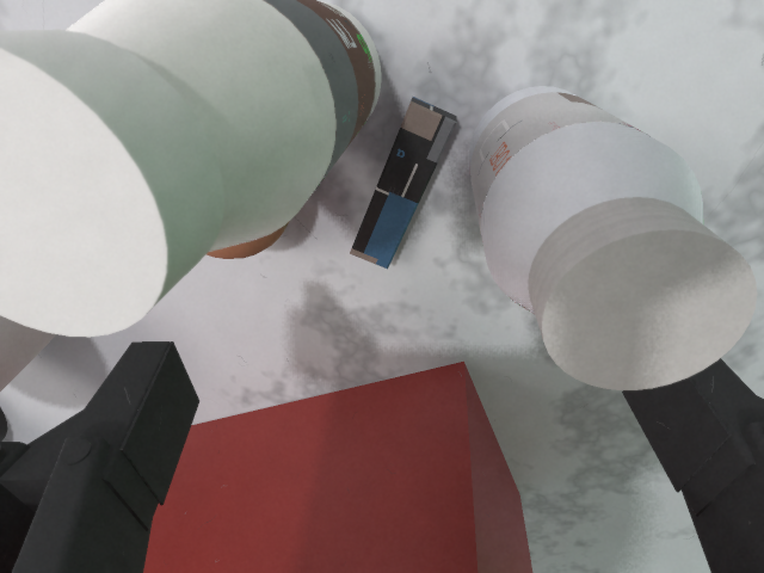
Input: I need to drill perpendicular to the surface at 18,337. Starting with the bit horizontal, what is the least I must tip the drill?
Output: 5°
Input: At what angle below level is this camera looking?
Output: 58°
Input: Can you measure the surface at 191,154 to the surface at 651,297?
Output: 6.5 cm
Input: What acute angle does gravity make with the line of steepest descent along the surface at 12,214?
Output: 90°
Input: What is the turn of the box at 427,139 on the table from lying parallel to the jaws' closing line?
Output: 68°
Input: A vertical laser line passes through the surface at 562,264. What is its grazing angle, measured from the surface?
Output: 0°
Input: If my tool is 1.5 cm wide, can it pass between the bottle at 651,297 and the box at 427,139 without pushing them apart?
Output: no
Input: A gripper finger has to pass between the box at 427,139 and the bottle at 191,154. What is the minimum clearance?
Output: 1.0 cm
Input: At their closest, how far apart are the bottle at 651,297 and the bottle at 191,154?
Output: 3.4 cm
